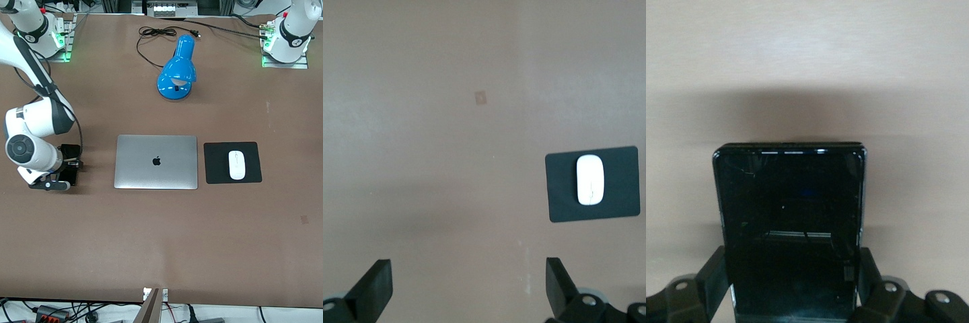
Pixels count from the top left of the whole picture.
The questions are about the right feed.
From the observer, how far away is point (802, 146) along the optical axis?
0.12 m

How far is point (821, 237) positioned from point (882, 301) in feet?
0.14

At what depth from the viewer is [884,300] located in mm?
100

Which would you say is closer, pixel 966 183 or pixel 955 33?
pixel 955 33

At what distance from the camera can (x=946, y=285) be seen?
185 millimetres

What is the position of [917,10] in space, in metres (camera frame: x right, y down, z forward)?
(0.058, -0.080, 0.135)

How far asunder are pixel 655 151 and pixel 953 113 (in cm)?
18.1

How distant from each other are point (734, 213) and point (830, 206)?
0.05 m

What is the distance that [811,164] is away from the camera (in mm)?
121

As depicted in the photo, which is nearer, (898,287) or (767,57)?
(898,287)

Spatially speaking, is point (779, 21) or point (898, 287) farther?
point (779, 21)

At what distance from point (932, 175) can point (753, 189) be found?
110 mm

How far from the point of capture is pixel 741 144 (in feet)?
0.42

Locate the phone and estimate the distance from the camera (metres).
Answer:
[791, 195], 0.126 metres

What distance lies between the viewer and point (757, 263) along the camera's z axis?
0.14 metres

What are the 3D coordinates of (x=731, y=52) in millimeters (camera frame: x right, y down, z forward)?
(-42, -60, 143)

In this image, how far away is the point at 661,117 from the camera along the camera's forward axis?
15.4 cm

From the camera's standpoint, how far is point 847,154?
119 millimetres
